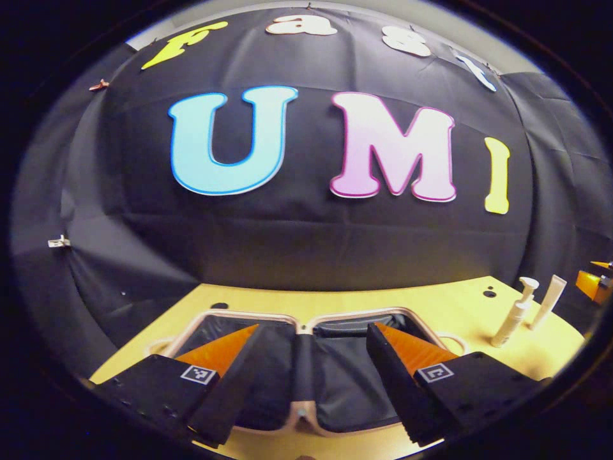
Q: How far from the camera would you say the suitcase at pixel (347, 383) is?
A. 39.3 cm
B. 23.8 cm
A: B
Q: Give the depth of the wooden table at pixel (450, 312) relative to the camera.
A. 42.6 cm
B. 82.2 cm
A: A
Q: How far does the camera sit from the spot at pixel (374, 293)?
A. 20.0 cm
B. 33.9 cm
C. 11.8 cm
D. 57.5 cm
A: D
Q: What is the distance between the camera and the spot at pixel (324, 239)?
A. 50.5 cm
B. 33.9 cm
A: A
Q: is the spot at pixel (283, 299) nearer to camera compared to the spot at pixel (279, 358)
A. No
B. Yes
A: A
